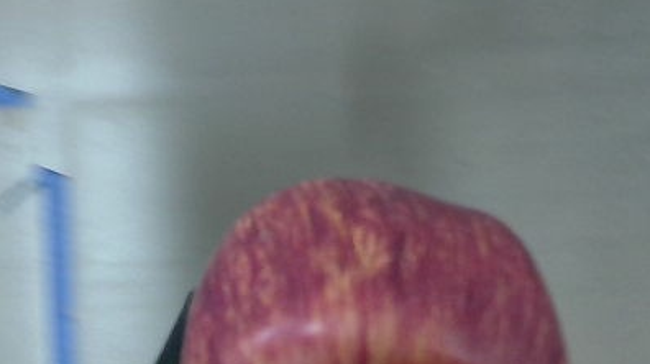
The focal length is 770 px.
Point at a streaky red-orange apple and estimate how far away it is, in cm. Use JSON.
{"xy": [371, 332], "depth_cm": 10.9}
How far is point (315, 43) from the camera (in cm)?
28.0
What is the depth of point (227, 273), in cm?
12.2
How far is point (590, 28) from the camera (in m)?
0.273
